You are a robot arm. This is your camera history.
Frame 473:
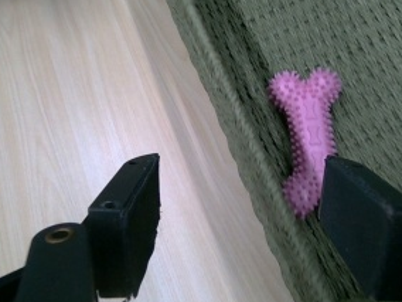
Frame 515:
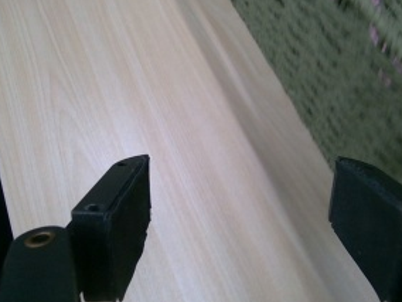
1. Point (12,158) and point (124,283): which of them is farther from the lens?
Point (12,158).
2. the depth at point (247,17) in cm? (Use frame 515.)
24.6 centimeters.
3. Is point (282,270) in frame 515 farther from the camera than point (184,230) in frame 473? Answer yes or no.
No.
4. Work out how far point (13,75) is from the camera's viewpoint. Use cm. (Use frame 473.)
33.9 centimeters.
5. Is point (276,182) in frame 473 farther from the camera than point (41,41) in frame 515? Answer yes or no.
No.
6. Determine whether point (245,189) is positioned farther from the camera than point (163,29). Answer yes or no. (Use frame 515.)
No.
